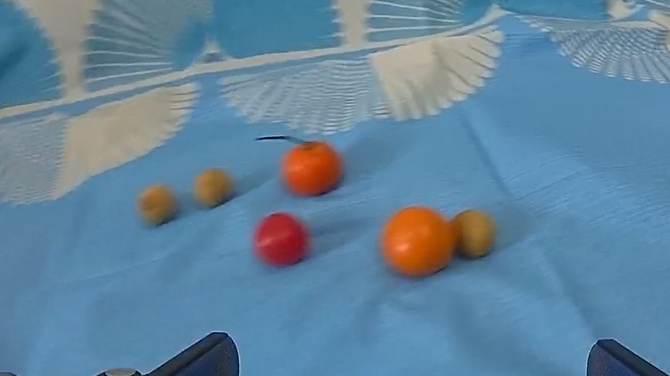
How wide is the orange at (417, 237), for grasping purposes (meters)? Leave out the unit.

0.039

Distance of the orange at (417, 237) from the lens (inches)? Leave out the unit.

11.2

